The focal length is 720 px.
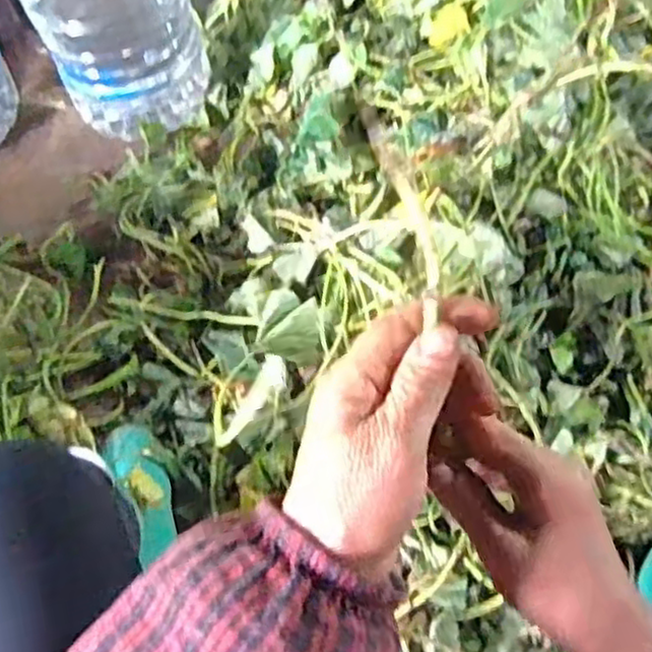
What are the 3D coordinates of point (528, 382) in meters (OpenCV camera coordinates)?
(0.239, 0.067, 0.864)

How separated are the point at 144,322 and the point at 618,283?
0.61 meters

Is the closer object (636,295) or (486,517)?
(486,517)

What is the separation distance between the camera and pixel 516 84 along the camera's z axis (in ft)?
3.22

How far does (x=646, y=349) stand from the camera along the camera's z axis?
34.10 inches

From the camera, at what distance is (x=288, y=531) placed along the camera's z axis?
269mm

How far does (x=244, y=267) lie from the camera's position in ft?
3.57

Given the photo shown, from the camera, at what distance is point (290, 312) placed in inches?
22.05

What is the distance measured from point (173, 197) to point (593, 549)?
0.93 metres

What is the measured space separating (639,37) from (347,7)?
20.07 inches

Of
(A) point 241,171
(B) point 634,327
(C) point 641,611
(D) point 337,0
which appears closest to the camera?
(C) point 641,611

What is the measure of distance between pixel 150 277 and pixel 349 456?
0.85 meters

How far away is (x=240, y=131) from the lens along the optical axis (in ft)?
3.97

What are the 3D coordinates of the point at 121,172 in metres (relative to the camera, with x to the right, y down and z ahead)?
(-0.332, -0.248, 1.151)

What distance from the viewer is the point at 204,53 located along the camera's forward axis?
1235 millimetres

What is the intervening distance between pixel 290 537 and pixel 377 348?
8.1cm

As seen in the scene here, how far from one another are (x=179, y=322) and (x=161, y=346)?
4.8cm

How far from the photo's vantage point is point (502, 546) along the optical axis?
329mm

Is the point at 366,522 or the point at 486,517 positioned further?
the point at 486,517

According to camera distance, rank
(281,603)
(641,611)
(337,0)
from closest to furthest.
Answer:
(281,603), (641,611), (337,0)

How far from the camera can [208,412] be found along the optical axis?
2.977 feet

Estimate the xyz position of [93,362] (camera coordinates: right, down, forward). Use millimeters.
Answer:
(-324, 50, 993)
